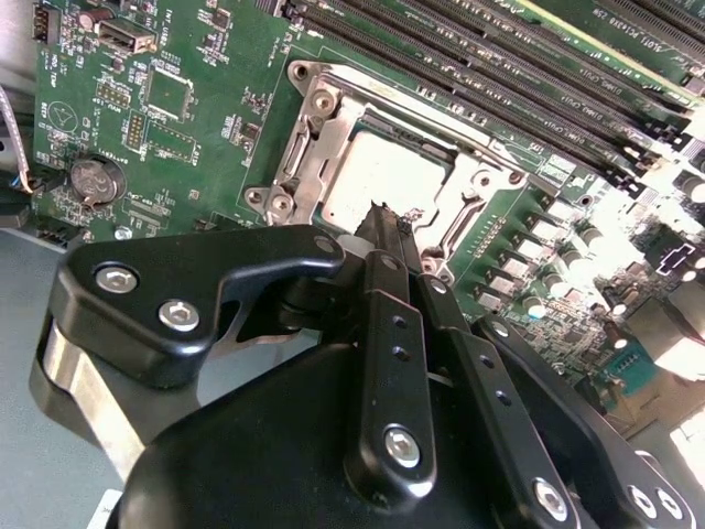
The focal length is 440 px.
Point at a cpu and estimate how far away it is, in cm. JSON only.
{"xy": [387, 177], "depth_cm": 17.3}
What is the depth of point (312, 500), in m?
0.06
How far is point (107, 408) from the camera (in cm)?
6.7
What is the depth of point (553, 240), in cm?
18.9
